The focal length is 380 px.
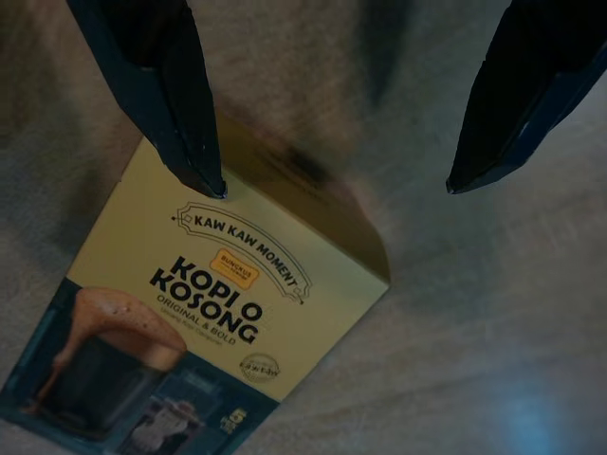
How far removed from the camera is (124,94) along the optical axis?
0.222 ft

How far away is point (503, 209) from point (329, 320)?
0.312 ft

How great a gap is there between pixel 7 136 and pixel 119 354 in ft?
0.430

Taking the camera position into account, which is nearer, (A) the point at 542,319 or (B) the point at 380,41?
(B) the point at 380,41

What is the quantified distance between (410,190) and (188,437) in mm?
148

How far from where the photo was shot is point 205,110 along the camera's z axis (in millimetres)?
87

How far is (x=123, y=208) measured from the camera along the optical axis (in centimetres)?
11.9

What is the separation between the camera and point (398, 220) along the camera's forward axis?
0.580 ft

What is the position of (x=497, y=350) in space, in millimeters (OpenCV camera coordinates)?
(108, 65, 207)

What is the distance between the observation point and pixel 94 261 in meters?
0.131

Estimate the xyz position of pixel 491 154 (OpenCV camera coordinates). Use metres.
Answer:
(0.043, -0.018, 0.085)

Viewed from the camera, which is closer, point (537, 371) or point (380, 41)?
point (380, 41)

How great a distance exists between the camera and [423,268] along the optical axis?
188mm

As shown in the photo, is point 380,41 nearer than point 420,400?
Yes

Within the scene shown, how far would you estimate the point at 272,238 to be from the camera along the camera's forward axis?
121 millimetres

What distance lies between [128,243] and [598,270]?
0.203m

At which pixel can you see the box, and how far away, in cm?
[217, 313], 13.5 cm

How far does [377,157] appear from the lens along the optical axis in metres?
0.163
